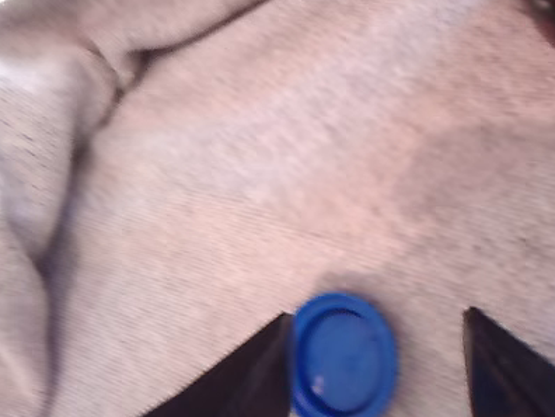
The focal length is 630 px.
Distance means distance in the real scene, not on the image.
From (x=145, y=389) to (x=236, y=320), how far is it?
0.041m

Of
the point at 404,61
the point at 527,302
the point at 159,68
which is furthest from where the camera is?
the point at 159,68

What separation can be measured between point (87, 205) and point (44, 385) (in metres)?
0.066

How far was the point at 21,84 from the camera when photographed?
0.236 m

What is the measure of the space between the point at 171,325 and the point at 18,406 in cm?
6.4

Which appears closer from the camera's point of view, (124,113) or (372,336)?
(372,336)

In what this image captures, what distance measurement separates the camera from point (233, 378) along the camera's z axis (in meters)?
0.104

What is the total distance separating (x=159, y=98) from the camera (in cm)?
25.0

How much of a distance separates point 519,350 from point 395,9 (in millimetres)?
139

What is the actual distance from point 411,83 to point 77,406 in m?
0.159

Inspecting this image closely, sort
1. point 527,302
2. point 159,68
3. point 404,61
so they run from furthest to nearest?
point 159,68, point 404,61, point 527,302

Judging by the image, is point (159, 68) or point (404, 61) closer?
point (404, 61)

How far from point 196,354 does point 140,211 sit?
0.197ft

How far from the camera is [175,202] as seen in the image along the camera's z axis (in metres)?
0.234

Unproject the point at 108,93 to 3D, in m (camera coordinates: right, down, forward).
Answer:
(-0.065, -0.045, 0.254)

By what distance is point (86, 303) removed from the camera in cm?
24.6

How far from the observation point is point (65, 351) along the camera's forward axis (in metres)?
0.245

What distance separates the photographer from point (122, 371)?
8.96 inches

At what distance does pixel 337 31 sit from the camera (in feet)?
0.719

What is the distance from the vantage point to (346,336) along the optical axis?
181 millimetres

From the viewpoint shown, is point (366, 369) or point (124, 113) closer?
point (366, 369)

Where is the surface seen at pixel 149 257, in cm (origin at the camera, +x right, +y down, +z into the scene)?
(-4.5, 1.7, 23.6)

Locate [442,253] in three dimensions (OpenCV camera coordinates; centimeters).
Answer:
(4.6, 1.3, 17.5)
